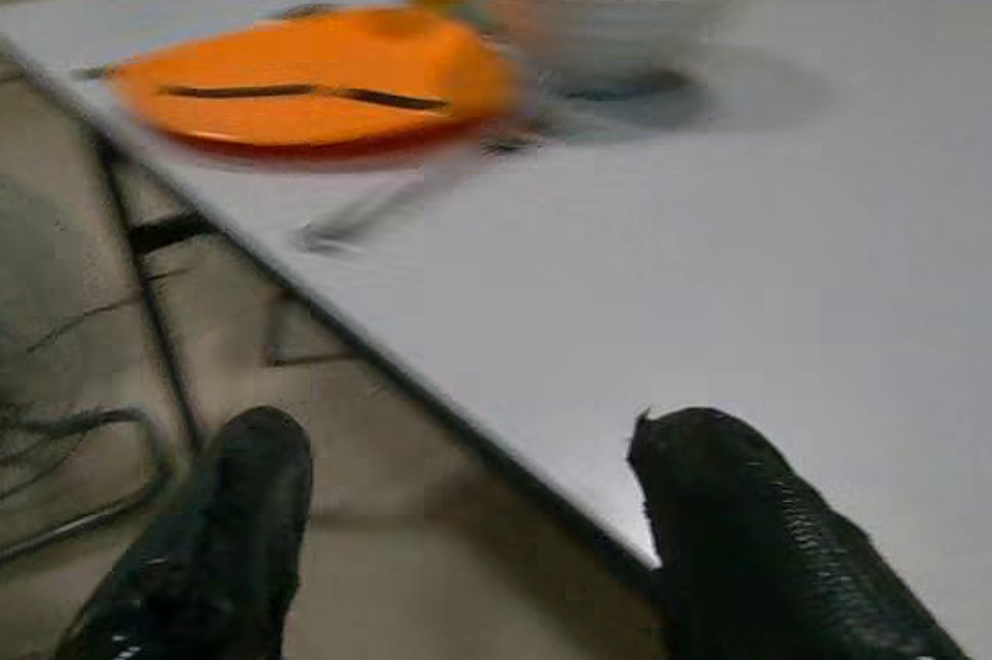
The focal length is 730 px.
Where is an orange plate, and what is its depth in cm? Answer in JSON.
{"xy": [410, 52], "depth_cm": 47.5}
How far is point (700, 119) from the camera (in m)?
0.408
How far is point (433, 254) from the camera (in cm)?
30.6
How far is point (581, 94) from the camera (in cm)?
41.6
